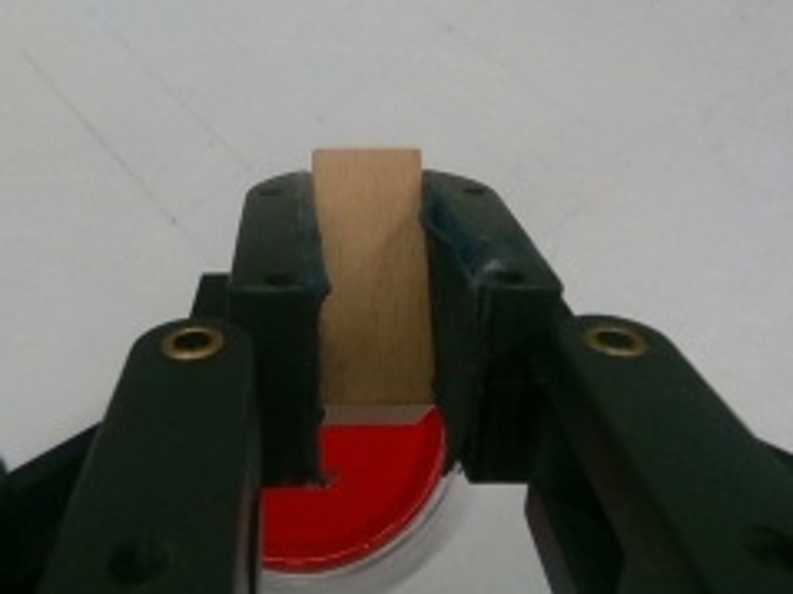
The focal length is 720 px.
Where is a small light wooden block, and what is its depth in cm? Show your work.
Position in the image: (373, 323)
Endpoints: (368, 152), (380, 420)
Span in pixels = √((380 - 368)² + (420 - 152)²) = 268 px
Physical span ≈ 4.1 cm
Distance = focal length × physical span / span in pixels = 720 × 4.1 / 268 = 11.0 cm
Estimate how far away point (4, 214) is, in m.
0.24
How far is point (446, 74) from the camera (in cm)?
25.0
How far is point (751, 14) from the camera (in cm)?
25.1
